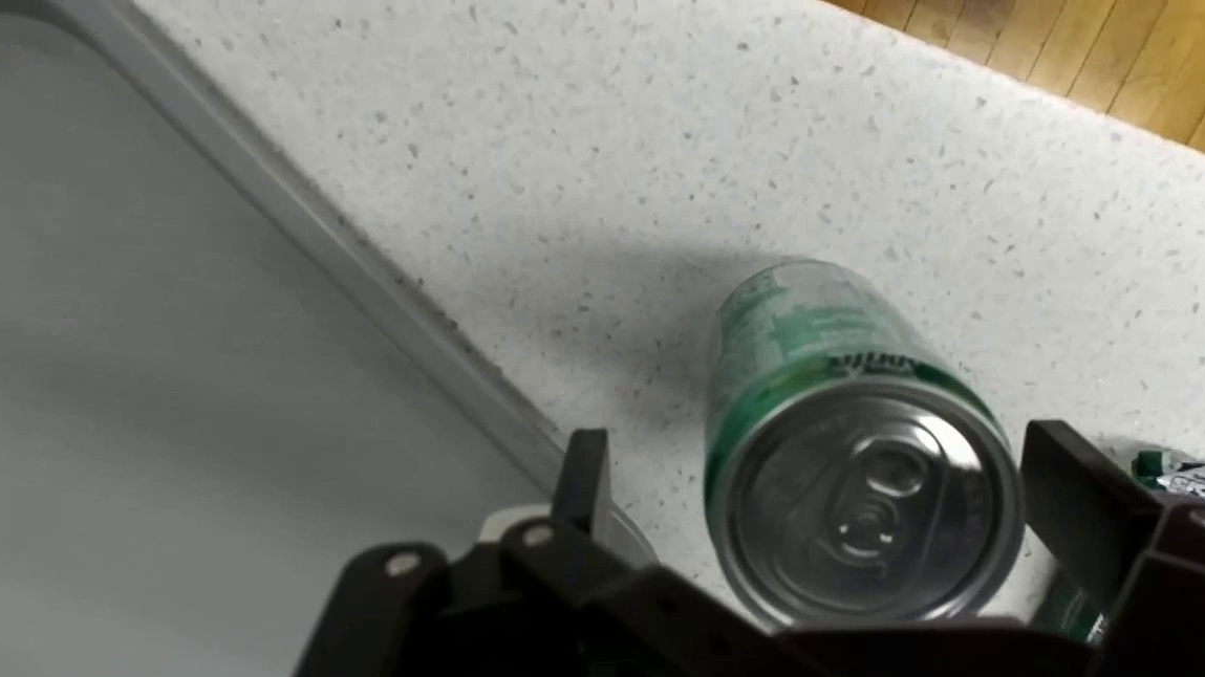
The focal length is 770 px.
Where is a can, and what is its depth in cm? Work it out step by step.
Location: (862, 501)
Opposite edges: (707, 453), (999, 427)
Size in pixels = √((999 - 707)² + (453 - 427)²) = 293 px
True size ≈ 4.9 cm
Distance = focal length × true size / size in pixels = 770 × 4.9 / 293 = 12.9 cm
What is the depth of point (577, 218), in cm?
22.1
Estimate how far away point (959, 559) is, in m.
0.137
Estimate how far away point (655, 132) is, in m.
0.212
